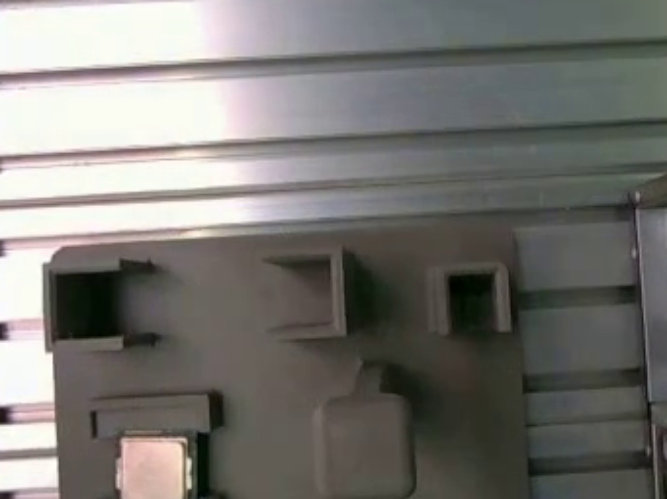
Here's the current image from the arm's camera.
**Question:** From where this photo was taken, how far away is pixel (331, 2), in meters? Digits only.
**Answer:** 0.38

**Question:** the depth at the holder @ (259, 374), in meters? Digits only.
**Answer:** 0.37

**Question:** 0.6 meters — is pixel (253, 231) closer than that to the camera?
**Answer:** yes

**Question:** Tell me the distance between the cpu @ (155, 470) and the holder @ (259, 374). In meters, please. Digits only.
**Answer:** 0.06

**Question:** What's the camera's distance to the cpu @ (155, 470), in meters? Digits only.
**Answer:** 0.36

